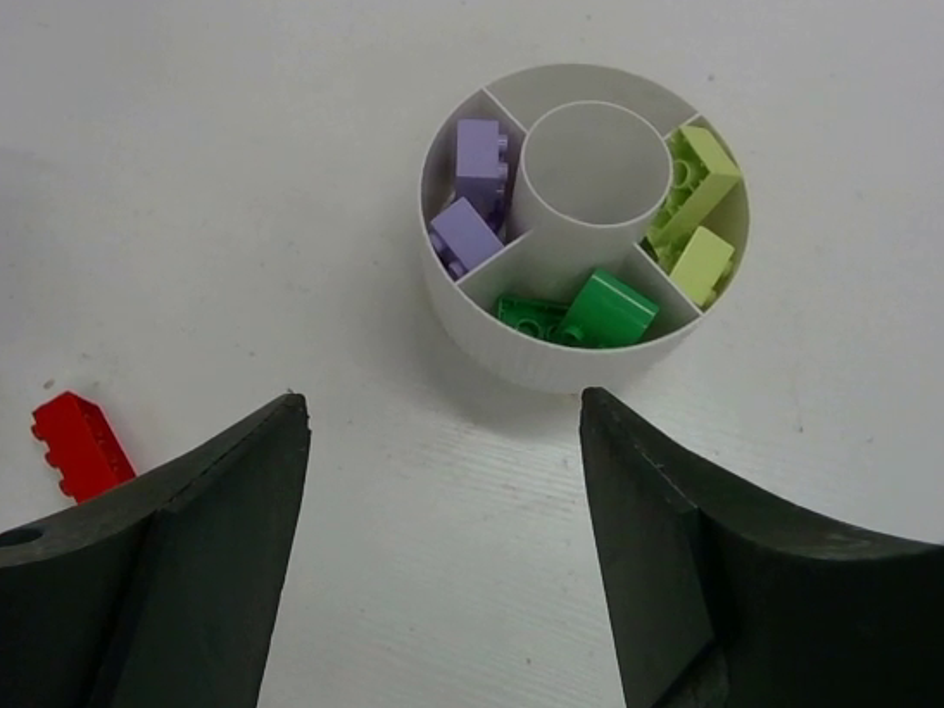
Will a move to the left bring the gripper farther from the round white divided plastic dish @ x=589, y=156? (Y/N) Y.
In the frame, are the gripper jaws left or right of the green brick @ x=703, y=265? Left.
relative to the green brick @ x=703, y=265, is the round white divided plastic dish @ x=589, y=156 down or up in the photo Up.
